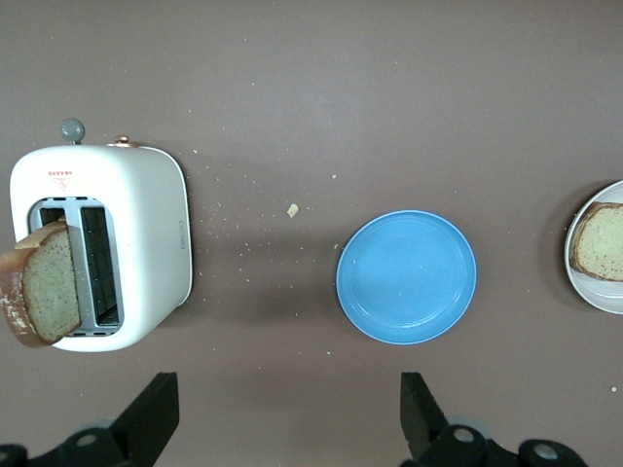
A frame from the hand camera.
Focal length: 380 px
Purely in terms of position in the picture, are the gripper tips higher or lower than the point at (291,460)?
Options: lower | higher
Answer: higher
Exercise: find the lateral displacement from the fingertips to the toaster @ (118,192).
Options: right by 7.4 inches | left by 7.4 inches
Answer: left by 7.4 inches
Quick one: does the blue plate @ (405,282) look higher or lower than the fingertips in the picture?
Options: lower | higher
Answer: higher
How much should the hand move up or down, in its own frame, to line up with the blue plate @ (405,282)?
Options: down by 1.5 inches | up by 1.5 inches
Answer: down by 1.5 inches
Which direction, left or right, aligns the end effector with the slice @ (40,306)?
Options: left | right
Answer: left
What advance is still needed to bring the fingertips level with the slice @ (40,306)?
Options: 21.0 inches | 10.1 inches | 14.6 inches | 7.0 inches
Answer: 7.0 inches
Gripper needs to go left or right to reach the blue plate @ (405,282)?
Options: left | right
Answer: right
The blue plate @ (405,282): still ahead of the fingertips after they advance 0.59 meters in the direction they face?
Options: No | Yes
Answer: No
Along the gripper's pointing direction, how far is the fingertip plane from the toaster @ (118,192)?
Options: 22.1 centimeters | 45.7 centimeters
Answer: 22.1 centimeters
